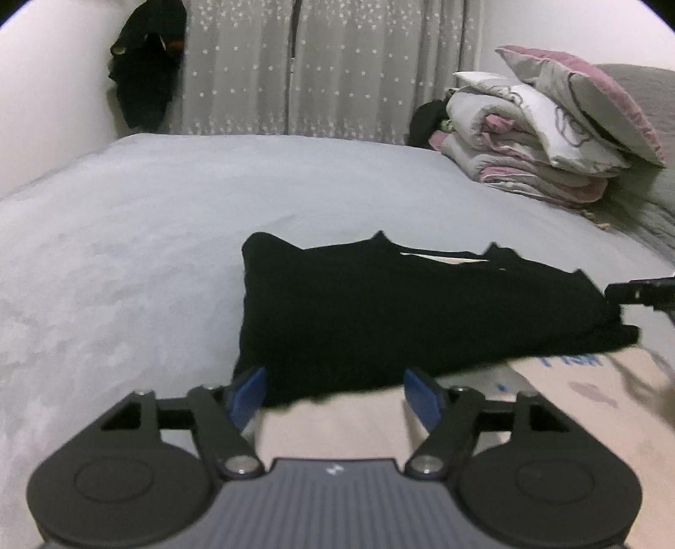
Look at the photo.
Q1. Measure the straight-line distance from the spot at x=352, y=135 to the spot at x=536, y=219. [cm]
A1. 185.7

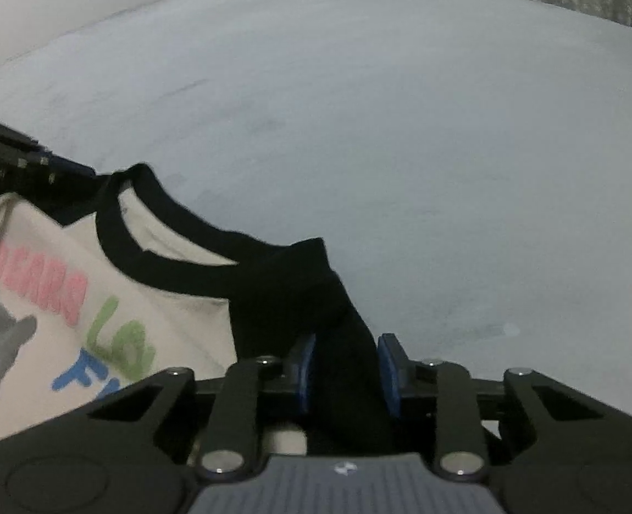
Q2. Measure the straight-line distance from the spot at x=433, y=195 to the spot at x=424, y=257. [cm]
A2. 5.2

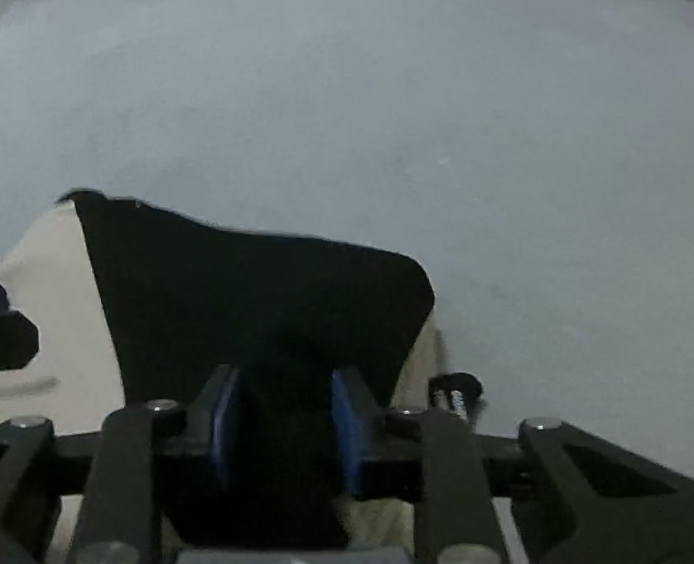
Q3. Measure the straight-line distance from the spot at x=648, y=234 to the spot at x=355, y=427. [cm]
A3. 23.9

